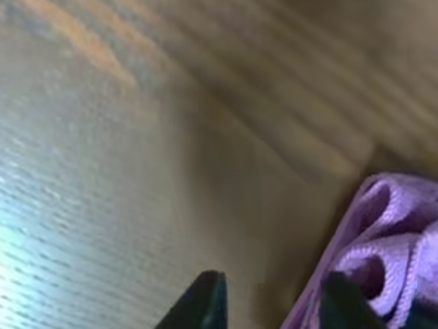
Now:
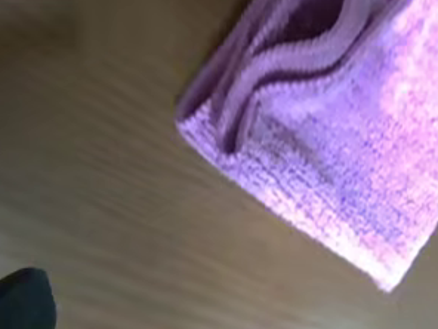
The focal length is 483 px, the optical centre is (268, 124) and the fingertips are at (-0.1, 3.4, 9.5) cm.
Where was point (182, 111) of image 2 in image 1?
out of view
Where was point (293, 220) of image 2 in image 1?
out of view
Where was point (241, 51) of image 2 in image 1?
[315, 302]
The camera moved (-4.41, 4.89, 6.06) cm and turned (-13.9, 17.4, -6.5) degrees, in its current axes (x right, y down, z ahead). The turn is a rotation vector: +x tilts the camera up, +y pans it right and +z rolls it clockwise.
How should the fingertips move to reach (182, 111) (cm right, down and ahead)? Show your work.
Match in image 1: out of view, so can't triangulate
Depth ≈ 17.4 cm
Right of the camera = (x − centre x) × depth ÷ focal length = (182 − 268) × 17.4 ÷ 483 = -3.1 cm
Down from the camera = (y − centre y) × depth ÷ focal length = (111 − 124) × 17.4 ÷ 483 = -0.5 cm
Offset = (right, down, depth) − fingertips = (-3.1, -0.5, 17.4) − (-0.1, 3.4, 9.5) = (-3.0, -3.9, 7.9) cm
Is that point where the fingertips would close? no
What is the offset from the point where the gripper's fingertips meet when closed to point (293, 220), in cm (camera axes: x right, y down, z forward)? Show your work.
Match in image 1: out of view, so can't triangulate
Depth ≈ 17.7 cm
Right of the camera = (x − centre x) × depth ÷ focal length = (293 − 268) × 17.7 ÷ 483 = 0.9 cm
Down from the camera = (y − centre y) × depth ÷ focal length = (220 − 124) × 17.7 ÷ 483 = 3.5 cm
Offset = (right, down, depth) − fingertips = (0.9, 3.5, 17.7) − (-0.1, 3.4, 9.5) = (1.0, 0.1, 8.2) cm
Is that point where the fingertips would close? no
